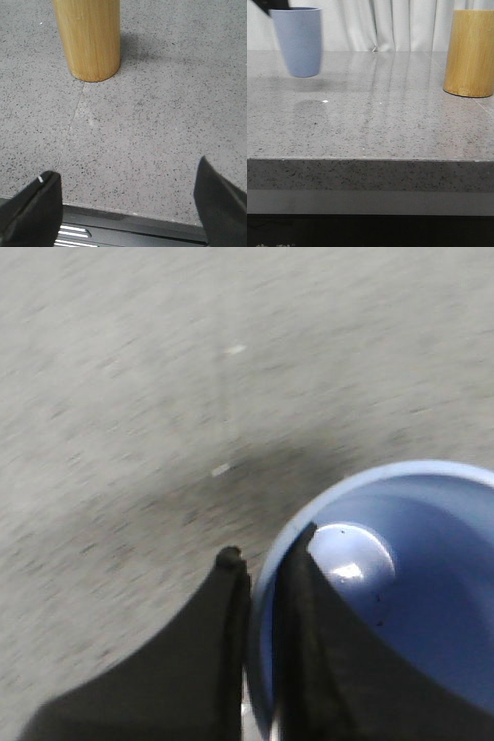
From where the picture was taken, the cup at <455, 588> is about 15.8 centimetres away.
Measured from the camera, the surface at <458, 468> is 12.0 centimetres away.
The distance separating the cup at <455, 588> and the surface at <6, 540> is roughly 20.1 centimetres.
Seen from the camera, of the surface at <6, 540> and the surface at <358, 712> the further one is the surface at <6, 540>.
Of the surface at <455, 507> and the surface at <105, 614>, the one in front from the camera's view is the surface at <455, 507>.
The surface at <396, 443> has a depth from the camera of 24.4 centimetres.
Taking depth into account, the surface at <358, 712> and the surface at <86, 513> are 20.8 centimetres apart.
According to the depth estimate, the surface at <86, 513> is 24.8 centimetres from the camera.
